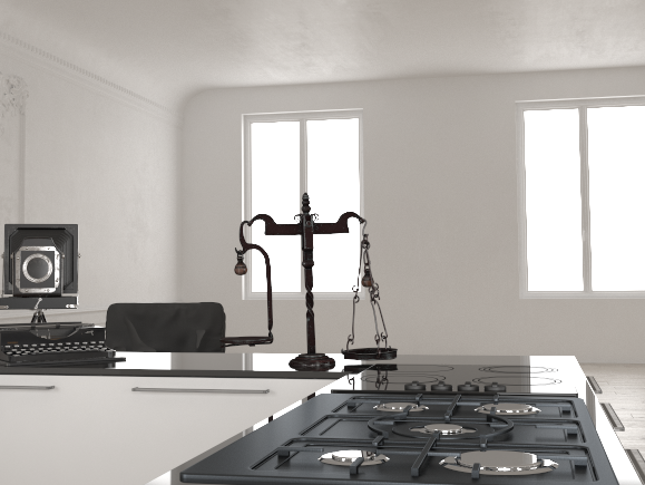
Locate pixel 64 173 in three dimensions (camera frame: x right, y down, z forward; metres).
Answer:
(-2.76, -0.74, 10.46)

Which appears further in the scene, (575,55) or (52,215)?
(575,55)

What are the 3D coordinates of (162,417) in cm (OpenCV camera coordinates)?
(-43, 47, 264)

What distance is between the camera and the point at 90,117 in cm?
1112

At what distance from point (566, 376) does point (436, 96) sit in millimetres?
11278

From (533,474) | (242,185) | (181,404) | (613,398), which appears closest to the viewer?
(533,474)

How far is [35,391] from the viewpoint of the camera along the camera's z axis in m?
2.72

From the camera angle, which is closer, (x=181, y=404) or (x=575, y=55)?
(x=181, y=404)

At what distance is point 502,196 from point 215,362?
10658mm

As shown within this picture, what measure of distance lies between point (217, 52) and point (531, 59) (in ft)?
12.8

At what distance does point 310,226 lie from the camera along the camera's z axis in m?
2.78

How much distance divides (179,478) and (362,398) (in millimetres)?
799

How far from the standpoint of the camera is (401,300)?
1334 cm

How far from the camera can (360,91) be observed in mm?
13551

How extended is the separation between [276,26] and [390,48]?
1.70 meters

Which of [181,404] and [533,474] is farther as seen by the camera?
[181,404]

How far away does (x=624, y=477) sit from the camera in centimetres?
120

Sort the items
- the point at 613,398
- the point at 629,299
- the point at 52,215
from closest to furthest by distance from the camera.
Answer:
the point at 613,398 < the point at 52,215 < the point at 629,299

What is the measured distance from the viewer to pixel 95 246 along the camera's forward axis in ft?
36.8

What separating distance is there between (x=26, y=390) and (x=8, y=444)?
16cm

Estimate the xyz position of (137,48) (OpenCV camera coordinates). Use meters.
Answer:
(-2.16, -2.26, 11.40)

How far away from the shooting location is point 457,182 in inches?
521

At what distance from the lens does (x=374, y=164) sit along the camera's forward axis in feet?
44.2
